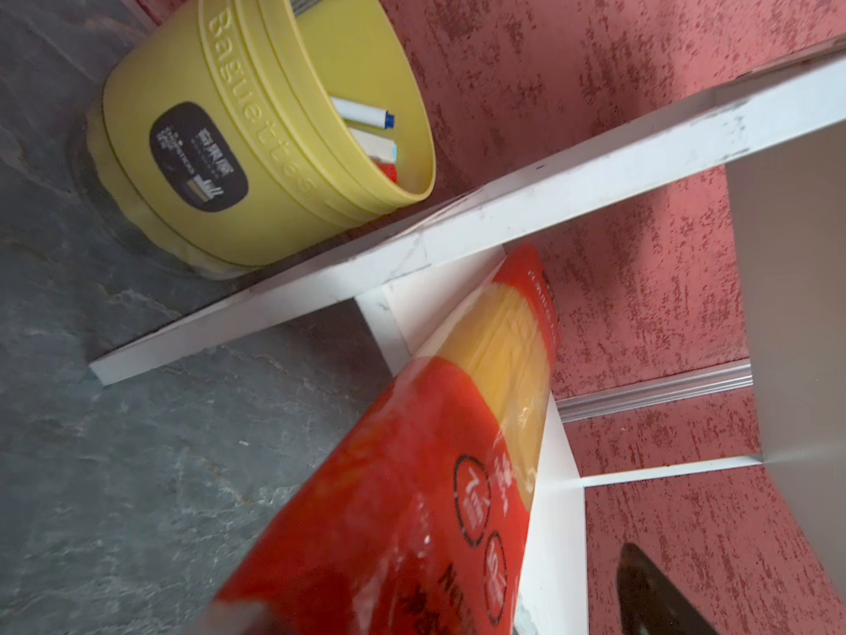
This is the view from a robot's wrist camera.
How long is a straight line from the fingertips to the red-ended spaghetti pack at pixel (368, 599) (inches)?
Around 1.4 in

